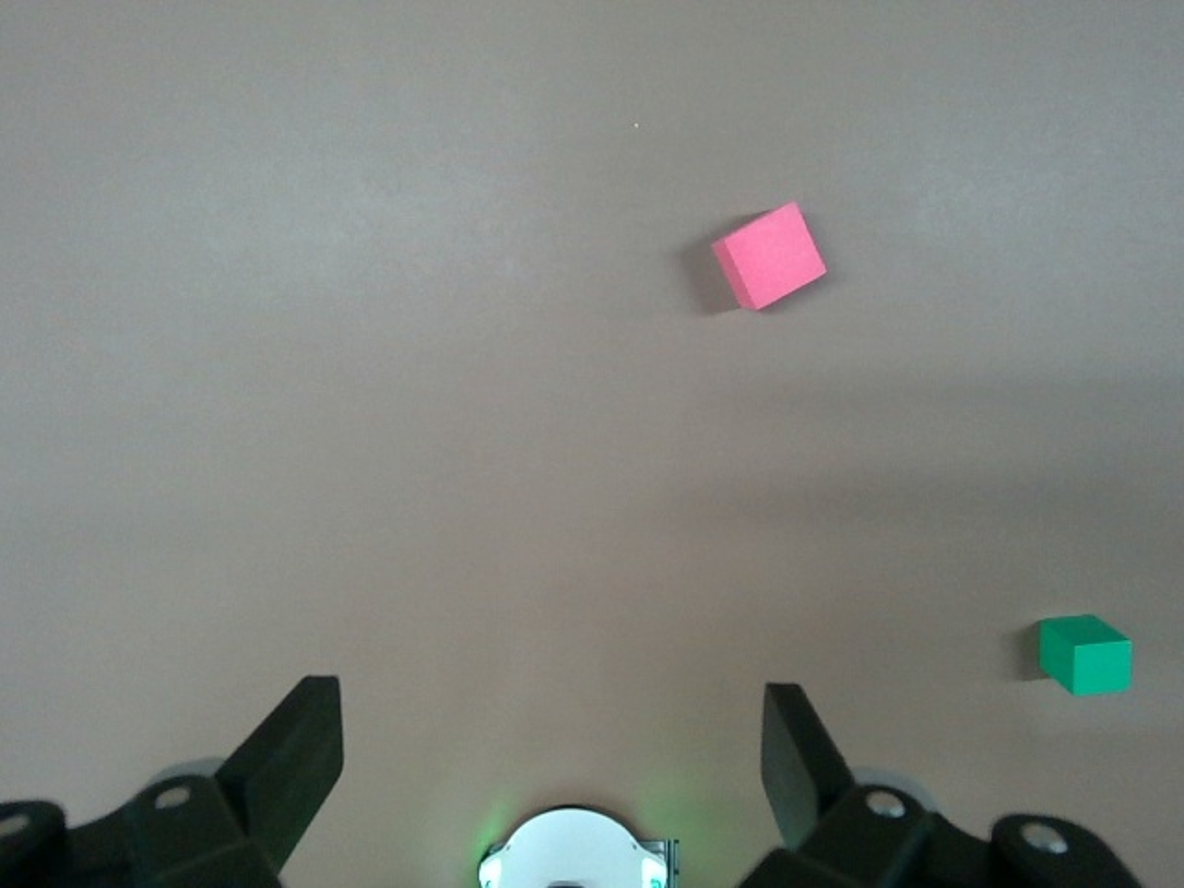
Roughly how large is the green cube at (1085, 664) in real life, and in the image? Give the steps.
Physical size ≈ 7.1 cm
Edges: (1085, 615), (1085, 694)
Size in pixels = 694 - 615 = 79 px
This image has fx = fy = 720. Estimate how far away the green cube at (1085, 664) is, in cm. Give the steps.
Depth = focal length · physical size / size in pixels = 720 · 7.1 / 79 = 64.7 cm
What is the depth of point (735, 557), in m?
0.654
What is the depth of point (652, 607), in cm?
66.5
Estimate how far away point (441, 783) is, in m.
0.710
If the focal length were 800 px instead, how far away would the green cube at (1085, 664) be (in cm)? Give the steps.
Depth = focal length · physical size / size in pixels = 800 · 7.1 / 79 = 71.9 cm
